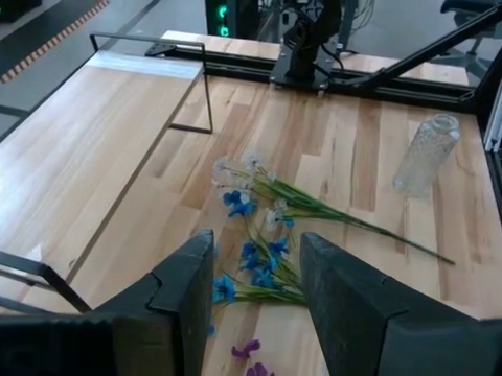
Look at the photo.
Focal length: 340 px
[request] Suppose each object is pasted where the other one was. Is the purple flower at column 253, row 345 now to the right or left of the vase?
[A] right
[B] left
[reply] [A] right
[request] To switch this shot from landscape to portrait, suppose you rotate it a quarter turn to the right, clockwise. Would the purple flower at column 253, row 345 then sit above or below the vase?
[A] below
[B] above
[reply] [B] above
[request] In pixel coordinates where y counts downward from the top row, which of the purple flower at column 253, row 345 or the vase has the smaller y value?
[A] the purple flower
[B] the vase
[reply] [B] the vase
